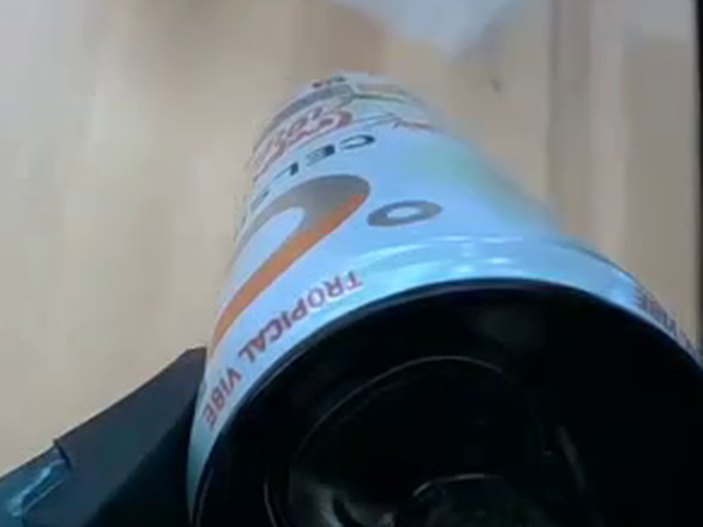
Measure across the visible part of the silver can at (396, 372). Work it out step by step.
Physical size ≈ 5.0 cm
Edge pixels: (207, 375), (702, 369)
Size in pixels = sqrt((702 - 207)^2 + (375 - 369)^2) = 495 px
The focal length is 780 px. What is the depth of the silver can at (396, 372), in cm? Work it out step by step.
Distance from the camera = focal length * physical size / size in pixels = 780 * 5.0 / 495 = 7.9 cm
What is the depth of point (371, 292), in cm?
7.5
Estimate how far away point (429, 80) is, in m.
0.414
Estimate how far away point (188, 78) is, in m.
0.385
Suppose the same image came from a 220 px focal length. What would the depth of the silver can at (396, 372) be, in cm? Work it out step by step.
Distance from the camera = focal length * physical size / size in pixels = 220 * 5.0 / 495 = 2.2 cm
